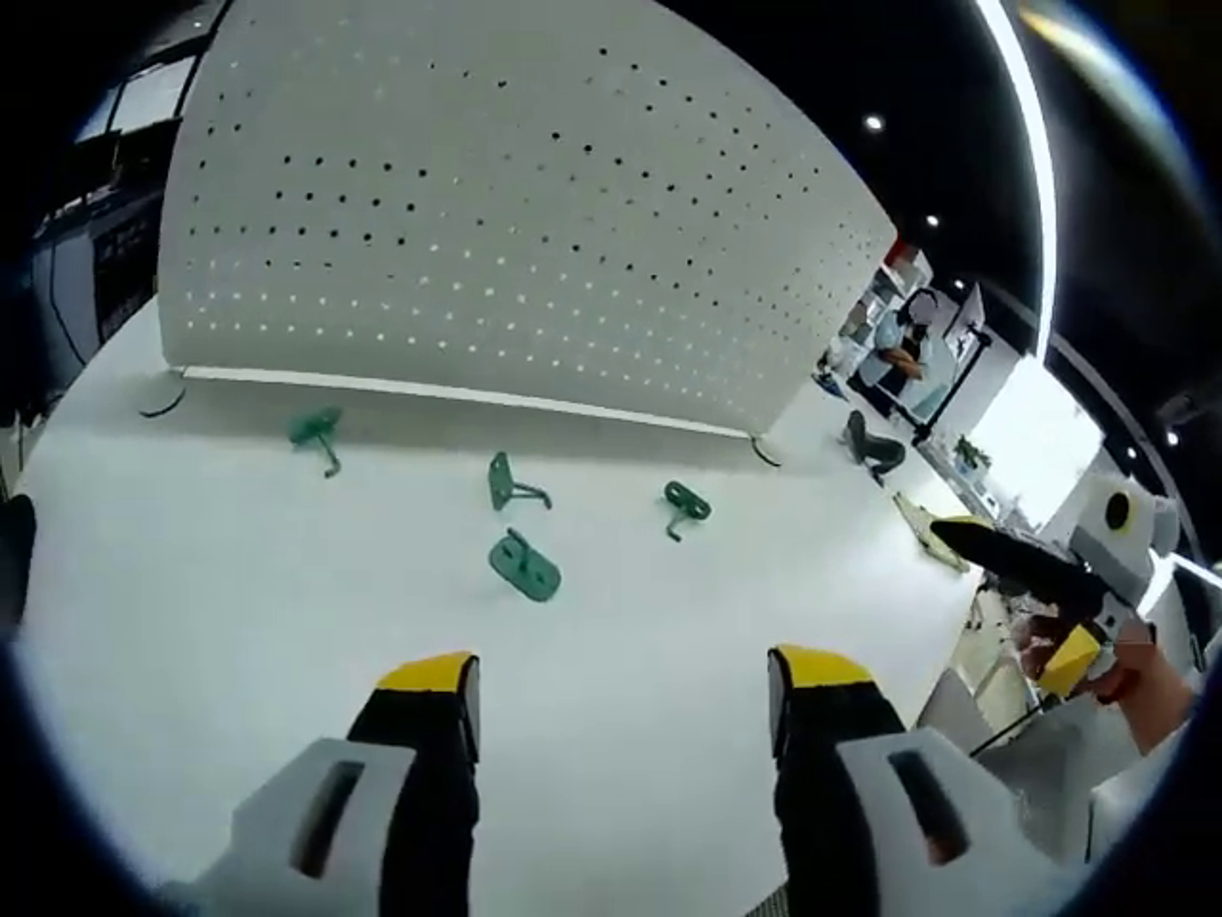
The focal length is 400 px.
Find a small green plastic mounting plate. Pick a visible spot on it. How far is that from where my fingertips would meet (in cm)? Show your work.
Where the fingertips would meet: pixel (610, 622), depth ≈ 12.4 cm
Small green plastic mounting plate: pixel (524, 568), depth ≈ 22.5 cm
Forward = object depth − fingertip depth = 22.5 − 12.4 = 10.1 cm
Right of the fingertips ≈ -5.2 cm
Down from the fingertips ≈ 0.8 cm
Distance = √(forward² + right² + down²) = √(10.1² + (-5.2)² + 0.8²) = 11.4 cm
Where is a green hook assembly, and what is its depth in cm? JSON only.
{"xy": [503, 488], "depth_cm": 25.5}
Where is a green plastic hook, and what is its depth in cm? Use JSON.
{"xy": [316, 428], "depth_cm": 21.7}
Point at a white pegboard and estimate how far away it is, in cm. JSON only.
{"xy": [545, 199], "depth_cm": 23.8}
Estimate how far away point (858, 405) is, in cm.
141.0
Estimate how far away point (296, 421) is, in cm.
22.2
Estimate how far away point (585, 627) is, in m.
0.22
